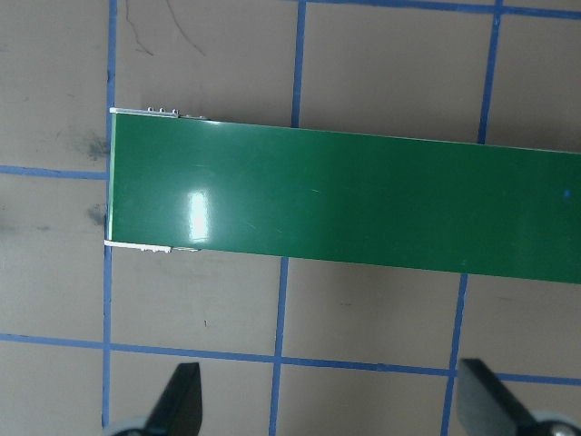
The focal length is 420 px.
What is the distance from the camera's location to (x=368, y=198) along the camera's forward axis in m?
0.48

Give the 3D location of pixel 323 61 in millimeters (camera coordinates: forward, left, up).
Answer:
(532, -35, 195)

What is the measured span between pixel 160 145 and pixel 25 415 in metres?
0.45

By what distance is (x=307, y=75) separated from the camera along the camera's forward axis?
534 millimetres

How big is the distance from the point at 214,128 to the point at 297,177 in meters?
0.11

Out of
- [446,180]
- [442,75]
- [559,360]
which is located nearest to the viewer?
[446,180]

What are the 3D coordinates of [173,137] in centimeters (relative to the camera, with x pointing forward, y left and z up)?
(47.7, 13.8, 8.8)

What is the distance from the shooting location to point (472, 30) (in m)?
0.52

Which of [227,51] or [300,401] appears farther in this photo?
[300,401]

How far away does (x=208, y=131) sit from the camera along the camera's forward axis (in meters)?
0.47

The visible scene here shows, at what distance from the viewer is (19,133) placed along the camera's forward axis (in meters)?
0.55

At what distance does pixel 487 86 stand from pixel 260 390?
502mm

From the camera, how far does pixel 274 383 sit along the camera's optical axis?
581mm

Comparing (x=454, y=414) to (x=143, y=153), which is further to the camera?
(x=454, y=414)

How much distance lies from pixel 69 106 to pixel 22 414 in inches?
17.39

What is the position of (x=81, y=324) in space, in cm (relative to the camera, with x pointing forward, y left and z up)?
(57.9, 29.6, -15.1)

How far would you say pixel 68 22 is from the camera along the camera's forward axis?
535 mm

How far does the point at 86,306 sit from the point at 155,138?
0.27m

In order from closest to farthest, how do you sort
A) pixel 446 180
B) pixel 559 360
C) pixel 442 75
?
pixel 446 180, pixel 442 75, pixel 559 360

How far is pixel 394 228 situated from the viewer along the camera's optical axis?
48.1 centimetres

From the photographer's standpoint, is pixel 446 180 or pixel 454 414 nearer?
pixel 446 180

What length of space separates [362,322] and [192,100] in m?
0.37

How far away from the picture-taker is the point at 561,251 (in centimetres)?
48.1
